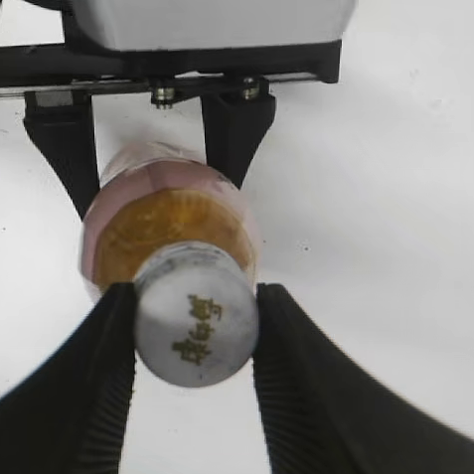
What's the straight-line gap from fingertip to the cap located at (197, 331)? 1.6cm
